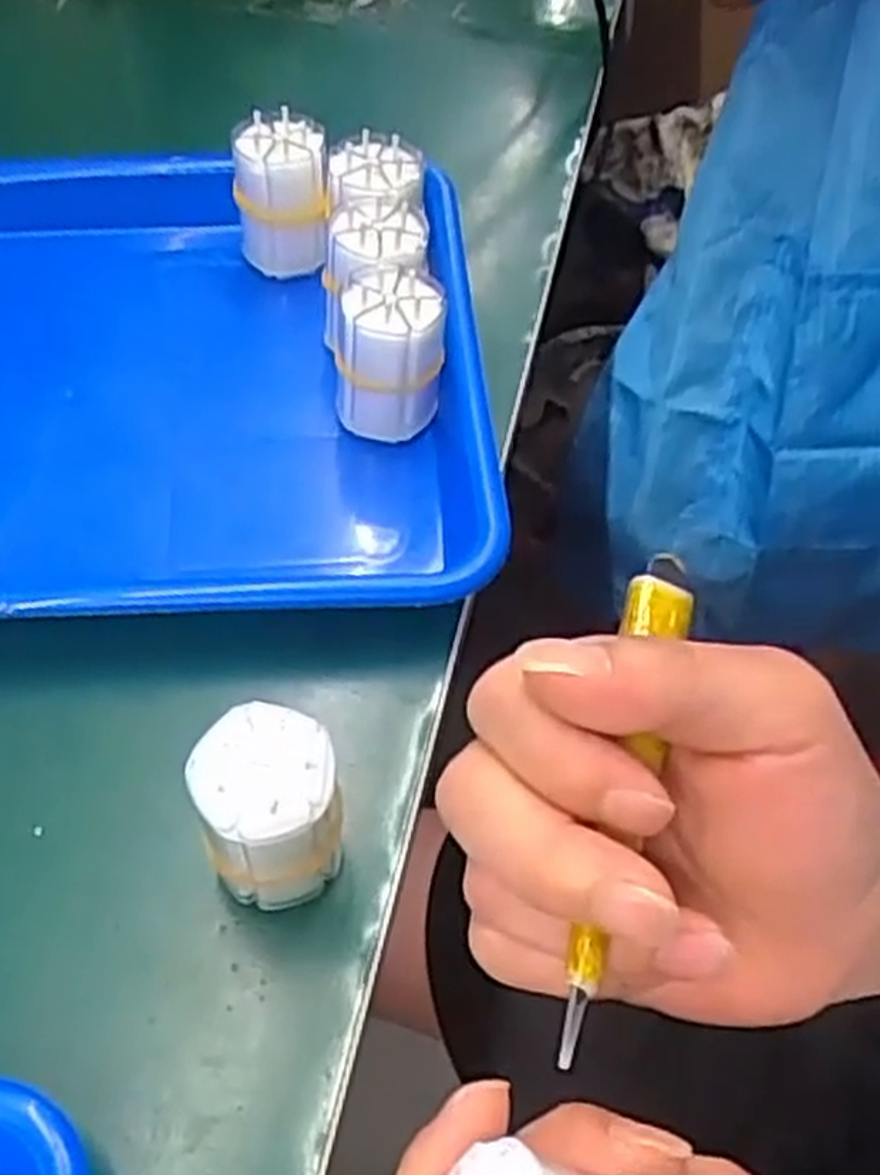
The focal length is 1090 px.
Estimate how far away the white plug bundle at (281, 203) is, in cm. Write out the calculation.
Endpoints: (281, 107), (291, 279)
Real span ≈ 7.4 cm
Apparent span = √((291 - 281)² + (279 - 107)²) = 172 px
Distance = focal length × real span / apparent span = 1090 × 7.4 / 172 = 46.9 cm
